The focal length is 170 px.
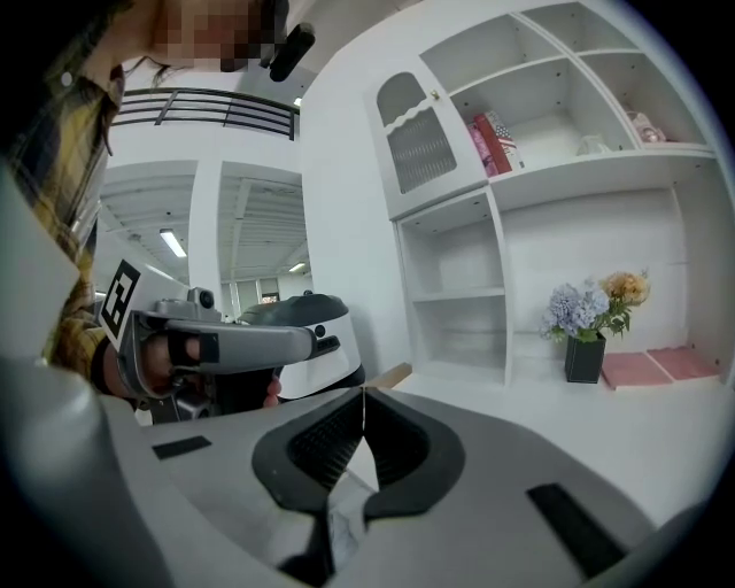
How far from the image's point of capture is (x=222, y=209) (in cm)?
179.6

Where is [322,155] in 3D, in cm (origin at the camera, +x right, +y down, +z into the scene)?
(-38.9, -120.1, 118.9)

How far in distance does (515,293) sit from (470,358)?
0.27 metres

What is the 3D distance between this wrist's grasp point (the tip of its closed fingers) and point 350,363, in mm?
775

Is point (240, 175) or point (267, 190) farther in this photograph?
point (267, 190)

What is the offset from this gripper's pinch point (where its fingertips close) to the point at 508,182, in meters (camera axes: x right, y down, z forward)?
(0.331, -0.323, 0.185)

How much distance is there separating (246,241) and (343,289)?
3230mm

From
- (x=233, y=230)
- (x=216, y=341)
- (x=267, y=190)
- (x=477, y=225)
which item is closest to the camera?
(x=216, y=341)

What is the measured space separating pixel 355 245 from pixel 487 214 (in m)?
0.75

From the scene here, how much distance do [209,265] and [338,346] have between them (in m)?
1.10

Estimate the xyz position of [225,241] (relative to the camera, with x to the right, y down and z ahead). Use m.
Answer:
(-2.740, -1.087, 2.685)

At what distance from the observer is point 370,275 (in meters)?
0.98

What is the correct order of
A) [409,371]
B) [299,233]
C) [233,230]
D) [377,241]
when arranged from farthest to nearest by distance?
[299,233] → [233,230] → [377,241] → [409,371]

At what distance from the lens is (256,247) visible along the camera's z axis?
11.481ft

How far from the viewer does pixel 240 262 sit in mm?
4150

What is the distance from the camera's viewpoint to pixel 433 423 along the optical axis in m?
0.06

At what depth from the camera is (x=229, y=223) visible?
2.17 m

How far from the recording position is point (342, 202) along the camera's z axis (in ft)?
3.53

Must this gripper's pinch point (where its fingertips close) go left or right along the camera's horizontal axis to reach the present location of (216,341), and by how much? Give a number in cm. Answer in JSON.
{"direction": "left", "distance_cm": 9.3}

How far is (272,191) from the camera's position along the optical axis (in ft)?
6.00

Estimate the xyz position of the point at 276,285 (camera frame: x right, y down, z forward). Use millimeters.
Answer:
(-3480, -485, 6076)

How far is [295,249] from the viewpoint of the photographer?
4.26 m

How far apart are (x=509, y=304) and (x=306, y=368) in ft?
2.33

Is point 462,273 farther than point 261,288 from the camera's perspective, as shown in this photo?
No

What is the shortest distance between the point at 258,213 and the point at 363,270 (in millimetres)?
2318

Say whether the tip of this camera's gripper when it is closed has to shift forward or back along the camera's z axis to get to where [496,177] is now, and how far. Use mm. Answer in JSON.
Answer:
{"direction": "forward", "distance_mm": 186}

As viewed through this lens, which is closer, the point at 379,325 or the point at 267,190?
the point at 379,325
